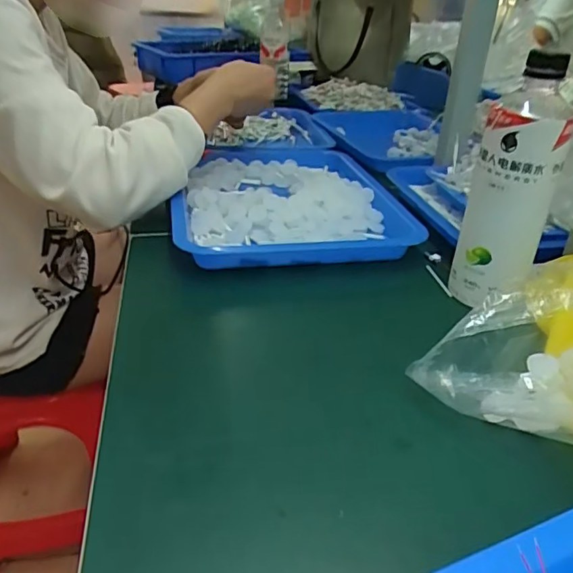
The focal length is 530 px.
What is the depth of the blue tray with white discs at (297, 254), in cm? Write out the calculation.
Edges: (172, 239), (424, 226)
True span ≈ 31.3 cm
Span in the image = √((424 - 172)² + (239 - 226)²) = 252 px
Distance from the camera = focal length · true span / span in the image = 530 · 31.3 / 252 = 65.8 cm
